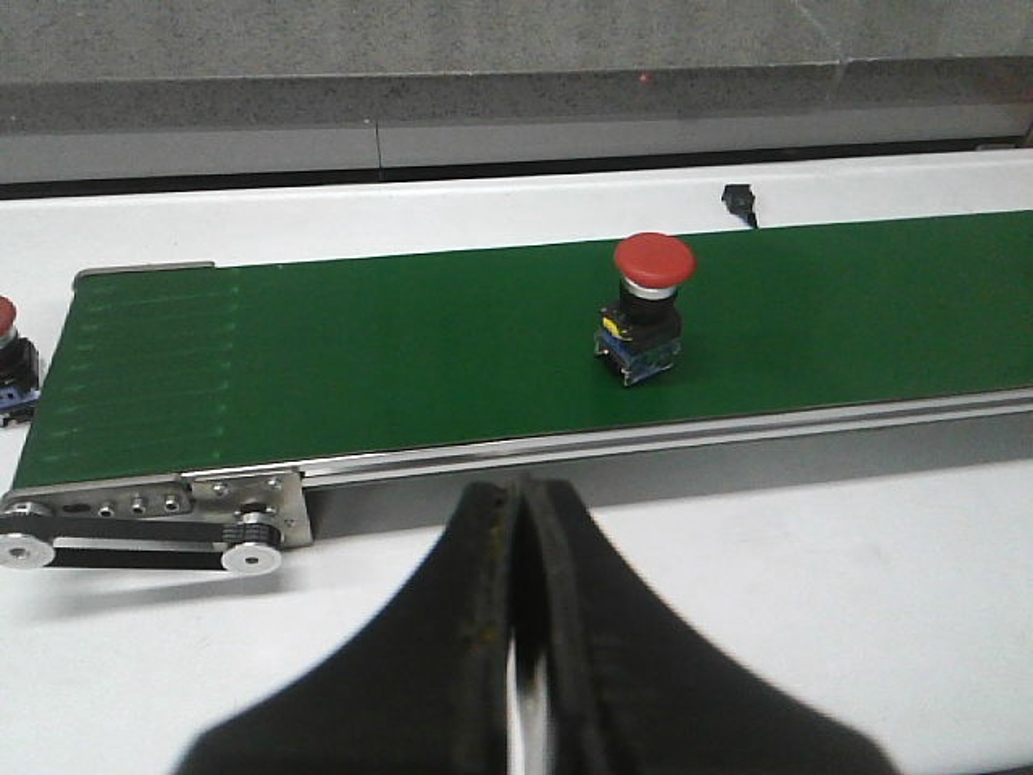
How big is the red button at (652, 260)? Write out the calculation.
Real span ≈ 3.8 cm
Endpoints: (615, 260), (696, 260)
Span in pixels = 696 - 615 = 81 px
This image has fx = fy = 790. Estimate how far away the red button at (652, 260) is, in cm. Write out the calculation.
Distance = focal length · real span / span in pixels = 790 · 3.8 / 81 = 37.1 cm
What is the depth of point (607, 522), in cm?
43.9
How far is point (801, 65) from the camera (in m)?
0.621
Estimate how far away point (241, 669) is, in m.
0.378
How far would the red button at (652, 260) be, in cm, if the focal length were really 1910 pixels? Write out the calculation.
Distance = focal length · real span / span in pixels = 1910 · 3.8 / 81 = 89.6 cm
